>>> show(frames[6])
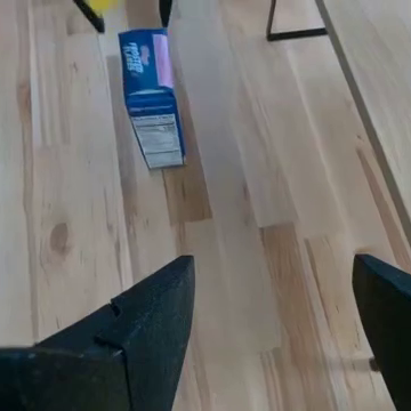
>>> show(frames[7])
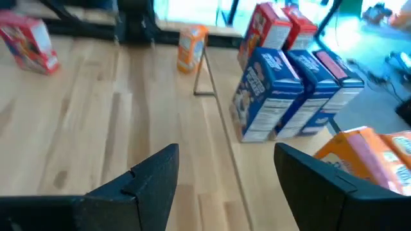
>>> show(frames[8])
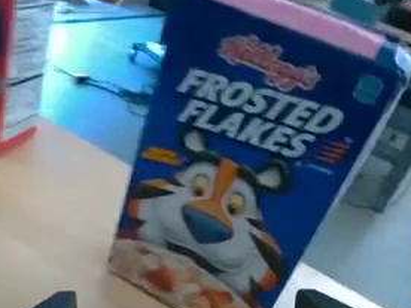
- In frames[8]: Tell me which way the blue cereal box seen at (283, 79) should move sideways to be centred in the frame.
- left
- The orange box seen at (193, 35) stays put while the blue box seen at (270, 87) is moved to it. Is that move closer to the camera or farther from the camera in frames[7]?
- farther
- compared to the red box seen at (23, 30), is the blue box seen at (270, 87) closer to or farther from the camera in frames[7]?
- closer
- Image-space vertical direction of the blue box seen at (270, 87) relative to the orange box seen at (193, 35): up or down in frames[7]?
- down
